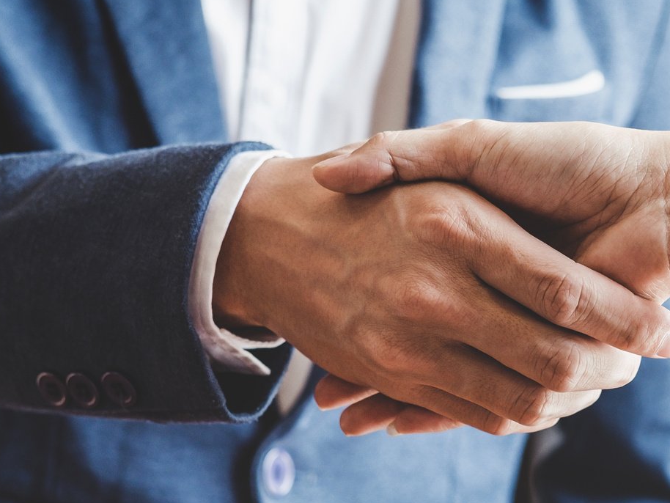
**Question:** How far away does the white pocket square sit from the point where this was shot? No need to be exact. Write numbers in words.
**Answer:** Seventy-nine centimetres

